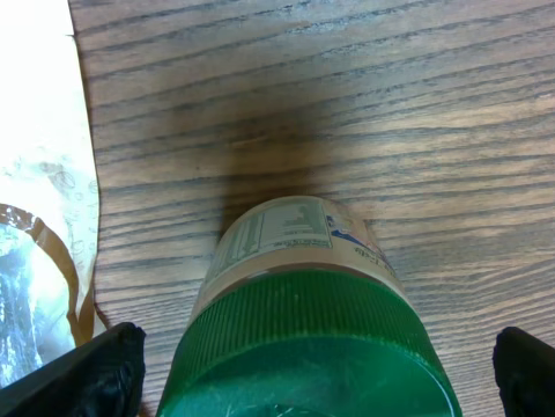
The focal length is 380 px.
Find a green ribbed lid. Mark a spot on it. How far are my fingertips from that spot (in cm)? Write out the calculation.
Where the fingertips would meet: pixel (326, 344), depth: about 9.5 cm
Green ribbed lid: pixel (309, 346), depth: about 6.9 cm
Forward = object depth - fingertip depth = 6.9 - 9.5 = -2.6 cm
Right of the fingertips: about -0.3 cm
Down from the fingertips: about -0.9 cm
Total distance = sqrt(forward^2 + right^2 + down^2) = sqrt((-2.6)^2 + (-0.3)^2 + (-0.9)^2) = 2.8 cm
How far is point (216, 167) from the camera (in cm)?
13.8
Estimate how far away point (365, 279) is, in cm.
9.0
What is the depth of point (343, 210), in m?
0.139
